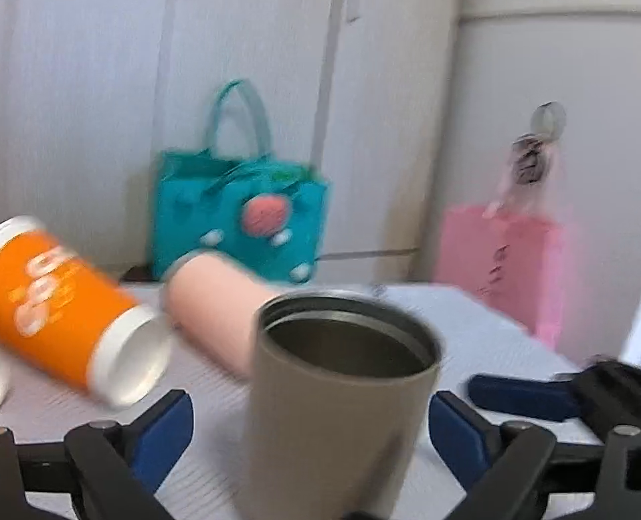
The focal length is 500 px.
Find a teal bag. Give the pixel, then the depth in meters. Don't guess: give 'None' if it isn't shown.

(x=240, y=218), 0.811 m

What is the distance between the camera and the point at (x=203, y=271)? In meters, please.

The point at (x=203, y=271) sits about 0.353 m away.

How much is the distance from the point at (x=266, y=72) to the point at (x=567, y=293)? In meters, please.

Best guess: 0.739 m.

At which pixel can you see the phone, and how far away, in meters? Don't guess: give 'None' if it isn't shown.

None

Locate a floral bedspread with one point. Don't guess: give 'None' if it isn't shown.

None

